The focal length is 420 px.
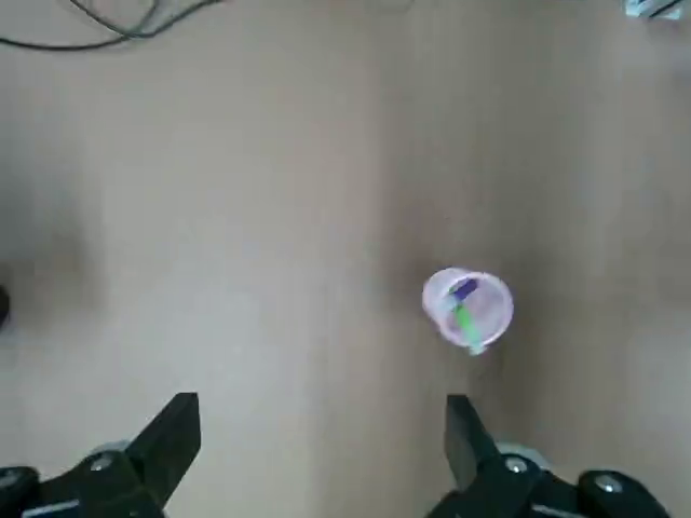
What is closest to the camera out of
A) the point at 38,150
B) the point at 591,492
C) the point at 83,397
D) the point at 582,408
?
the point at 591,492

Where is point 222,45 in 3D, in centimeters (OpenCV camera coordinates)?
(-16.3, -28.8, 54.5)

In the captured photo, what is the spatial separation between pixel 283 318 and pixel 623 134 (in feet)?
1.779

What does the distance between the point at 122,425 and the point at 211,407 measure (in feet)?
0.422

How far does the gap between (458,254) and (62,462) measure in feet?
2.090

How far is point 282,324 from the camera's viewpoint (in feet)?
1.930

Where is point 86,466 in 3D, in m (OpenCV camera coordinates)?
(-0.060, 0.046, 0.095)

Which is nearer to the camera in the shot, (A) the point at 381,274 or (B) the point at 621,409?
(A) the point at 381,274

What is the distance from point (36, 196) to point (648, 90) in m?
0.847

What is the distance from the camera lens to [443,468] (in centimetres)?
62.2

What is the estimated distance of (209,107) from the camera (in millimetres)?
552

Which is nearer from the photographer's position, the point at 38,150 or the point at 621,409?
the point at 38,150

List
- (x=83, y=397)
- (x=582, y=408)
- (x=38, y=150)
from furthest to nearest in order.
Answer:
(x=582, y=408) > (x=83, y=397) > (x=38, y=150)

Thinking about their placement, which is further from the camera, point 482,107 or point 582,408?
point 582,408

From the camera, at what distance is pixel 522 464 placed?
0.094 m

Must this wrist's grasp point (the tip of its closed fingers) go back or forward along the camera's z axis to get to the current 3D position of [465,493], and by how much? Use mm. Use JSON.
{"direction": "back", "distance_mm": 75}

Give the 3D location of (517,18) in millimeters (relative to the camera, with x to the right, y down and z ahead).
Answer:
(229, -332, 559)

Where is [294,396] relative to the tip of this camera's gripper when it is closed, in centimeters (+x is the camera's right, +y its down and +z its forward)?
(-6.8, 13.8, 44.4)

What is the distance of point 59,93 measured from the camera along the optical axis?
0.541m

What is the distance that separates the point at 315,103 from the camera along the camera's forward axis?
21.98 inches

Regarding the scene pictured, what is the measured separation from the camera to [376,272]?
1.925ft

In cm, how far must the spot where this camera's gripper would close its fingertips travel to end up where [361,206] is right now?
44.1

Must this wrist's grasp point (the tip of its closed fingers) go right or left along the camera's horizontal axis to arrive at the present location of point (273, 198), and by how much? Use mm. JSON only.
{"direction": "left", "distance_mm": 92}

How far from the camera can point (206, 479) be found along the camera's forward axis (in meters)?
0.606

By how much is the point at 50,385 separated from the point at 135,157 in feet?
1.121

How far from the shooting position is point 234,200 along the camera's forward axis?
567 millimetres

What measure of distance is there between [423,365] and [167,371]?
1.192 feet
